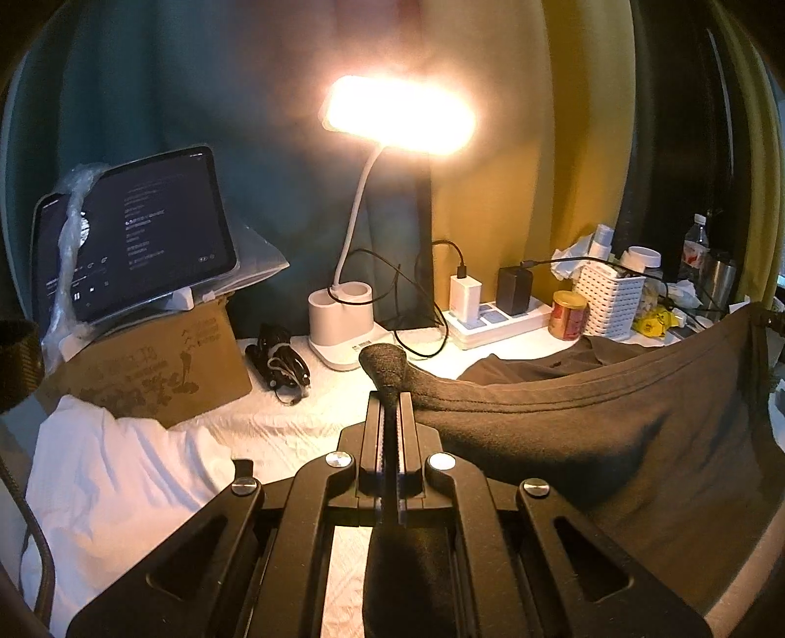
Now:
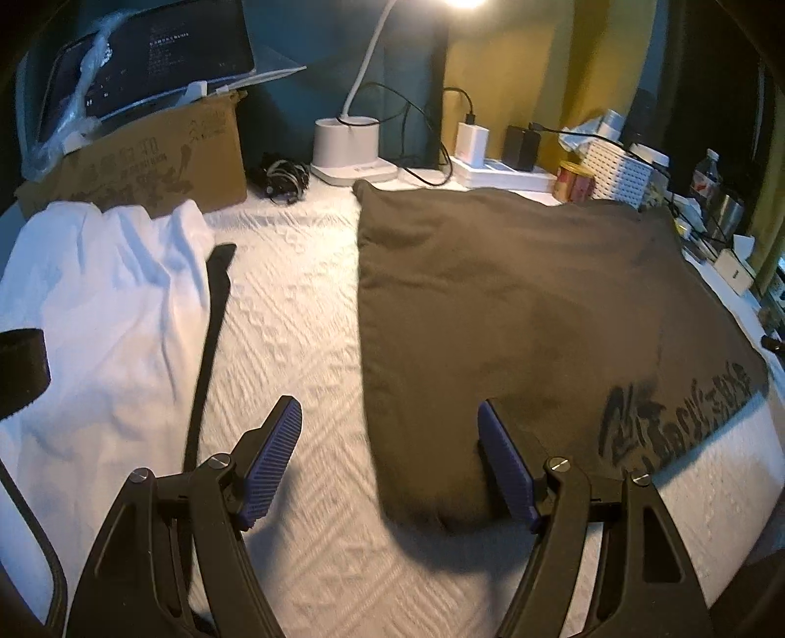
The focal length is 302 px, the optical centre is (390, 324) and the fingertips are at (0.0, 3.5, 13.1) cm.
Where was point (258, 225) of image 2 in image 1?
[269, 435]
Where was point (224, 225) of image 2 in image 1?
[236, 430]
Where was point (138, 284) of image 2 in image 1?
[172, 505]
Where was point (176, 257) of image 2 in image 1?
[202, 489]
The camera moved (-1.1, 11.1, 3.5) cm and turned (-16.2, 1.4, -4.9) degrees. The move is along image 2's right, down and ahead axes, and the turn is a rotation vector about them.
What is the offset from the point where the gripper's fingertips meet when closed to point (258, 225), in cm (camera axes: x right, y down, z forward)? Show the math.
Match in image 1: (269, 435)
Lens distortion: too large to triangulate
Estimated depth ≈ 25.1 cm
Right of the camera ≈ -12.3 cm
Down from the camera ≈ -9.2 cm
From the fingertips = (right, down, depth) − fingertips = (-12.3, -9.2, 25.1) − (0.0, 3.5, 13.1) = (-12.3, -12.7, 12.0) cm
Would closing now pinch that exact spot? no
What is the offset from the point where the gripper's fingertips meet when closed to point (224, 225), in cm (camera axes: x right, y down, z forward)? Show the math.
Match in image 1: (236, 430)
Lens distortion: too large to triangulate
Estimated depth ≈ 24.6 cm
Right of the camera ≈ -15.8 cm
Down from the camera ≈ -9.5 cm
From the fingertips = (right, down, depth) − fingertips = (-15.8, -9.5, 24.6) − (0.0, 3.5, 13.1) = (-15.8, -13.0, 11.5) cm
Would closing now pinch that exact spot? no
